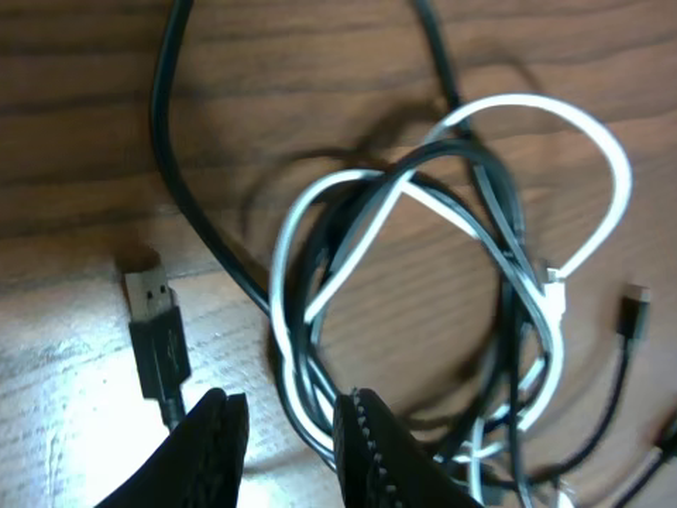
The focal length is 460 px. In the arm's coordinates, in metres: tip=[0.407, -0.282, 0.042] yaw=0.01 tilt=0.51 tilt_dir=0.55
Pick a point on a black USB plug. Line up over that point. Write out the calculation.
Black USB plug: at (155, 325)
Where the gripper would land: (220, 336)
Error right in the image ≈ -0.019 m
Error up in the image ≈ 0.008 m
Image right, in the arm's axes = (cos(yaw), sin(yaw)) = (cos(0.01), sin(0.01)) = (1.000, 0.010)
Image up, in the arm's axes = (-sin(yaw), cos(yaw)) = (-0.010, 1.000)
Move = error right · image right + error up · image up = -0.019 · (1.000, 0.010) + 0.008 · (-0.010, 1.000) = (-0.019, 0.008) m
Target = tip + move = (0.407, -0.282) + (-0.019, 0.008) = (0.388, -0.274) m
Length of the move = √((-0.019)² + 0.008²) = 0.021 m
Lined up before the move (within 0.02 m)? 0.021 ≥ 0.02, so no
